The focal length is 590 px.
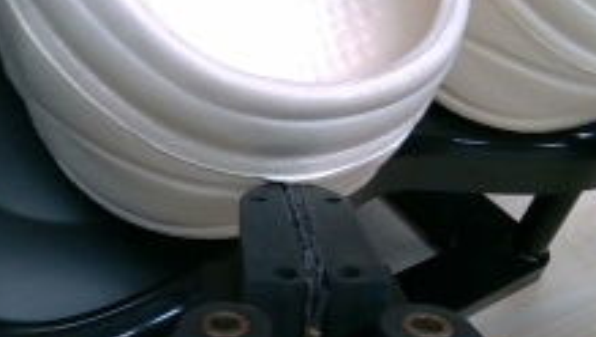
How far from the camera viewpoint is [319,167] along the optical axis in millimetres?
117

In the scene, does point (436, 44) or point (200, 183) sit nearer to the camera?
point (200, 183)

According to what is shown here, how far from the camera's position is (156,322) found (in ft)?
0.34

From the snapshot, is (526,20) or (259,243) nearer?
(259,243)

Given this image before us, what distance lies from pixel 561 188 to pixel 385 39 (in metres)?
0.09

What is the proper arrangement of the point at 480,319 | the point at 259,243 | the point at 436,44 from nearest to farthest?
the point at 259,243 → the point at 436,44 → the point at 480,319

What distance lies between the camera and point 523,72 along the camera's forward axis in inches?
6.72

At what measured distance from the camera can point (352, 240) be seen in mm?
89

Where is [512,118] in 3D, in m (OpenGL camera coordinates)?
(0.062, 0.014, -0.181)

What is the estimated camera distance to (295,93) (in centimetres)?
9.8

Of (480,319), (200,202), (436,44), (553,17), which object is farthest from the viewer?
(480,319)

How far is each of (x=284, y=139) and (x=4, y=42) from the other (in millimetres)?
57

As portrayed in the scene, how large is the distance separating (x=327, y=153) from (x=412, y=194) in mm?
212

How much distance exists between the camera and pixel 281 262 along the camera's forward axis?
82 mm

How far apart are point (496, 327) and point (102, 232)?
207 millimetres

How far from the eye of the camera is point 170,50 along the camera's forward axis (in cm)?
8.7

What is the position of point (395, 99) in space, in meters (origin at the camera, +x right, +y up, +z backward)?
(0.019, 0.014, -0.121)

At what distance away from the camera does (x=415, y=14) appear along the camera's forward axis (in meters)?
0.14

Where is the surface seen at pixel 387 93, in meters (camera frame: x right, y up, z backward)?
(0.017, 0.014, -0.115)

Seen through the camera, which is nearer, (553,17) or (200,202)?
(200,202)

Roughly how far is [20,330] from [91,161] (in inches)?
1.52

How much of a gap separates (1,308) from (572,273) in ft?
0.92

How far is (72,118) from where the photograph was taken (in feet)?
0.31
